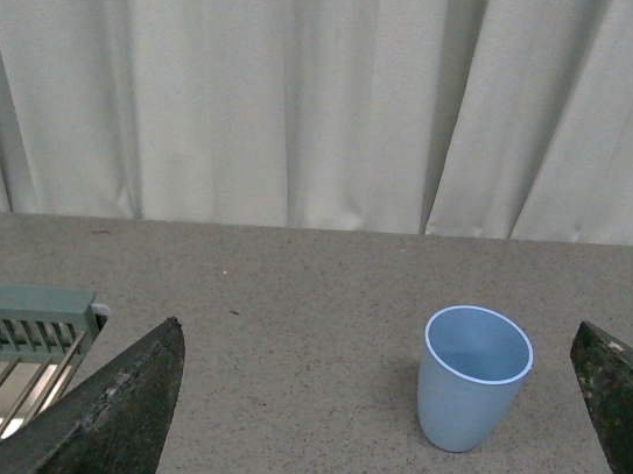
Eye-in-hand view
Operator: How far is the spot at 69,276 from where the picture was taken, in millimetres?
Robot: I'd estimate 559 millimetres.
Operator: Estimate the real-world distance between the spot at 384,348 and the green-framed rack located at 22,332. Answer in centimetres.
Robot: approx 39.5 centimetres
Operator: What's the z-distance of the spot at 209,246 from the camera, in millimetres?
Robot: It's about 620 millimetres away.
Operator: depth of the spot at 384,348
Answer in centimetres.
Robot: 47.3 centimetres, roughly.
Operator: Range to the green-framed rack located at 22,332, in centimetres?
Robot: It's roughly 51.5 centimetres from the lens.
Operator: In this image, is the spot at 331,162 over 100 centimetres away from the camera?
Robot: no
